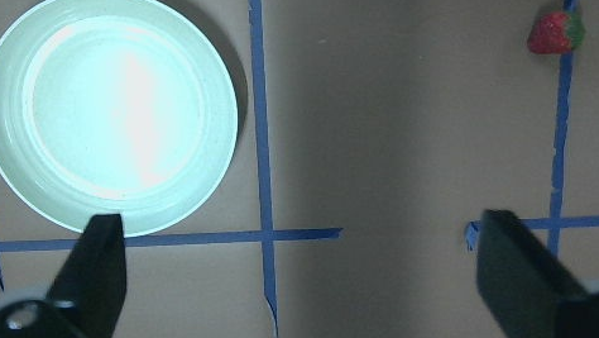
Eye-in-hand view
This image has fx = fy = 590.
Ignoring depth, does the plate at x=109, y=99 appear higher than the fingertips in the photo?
Yes
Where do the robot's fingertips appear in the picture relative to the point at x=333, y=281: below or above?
Above
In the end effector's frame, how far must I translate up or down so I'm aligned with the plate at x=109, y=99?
Down 1.5 inches
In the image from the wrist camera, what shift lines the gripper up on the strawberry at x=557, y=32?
Right 7.7 inches, up 0.8 inches
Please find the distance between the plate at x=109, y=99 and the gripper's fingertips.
13.1 inches
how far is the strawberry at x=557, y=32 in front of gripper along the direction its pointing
10.9 inches
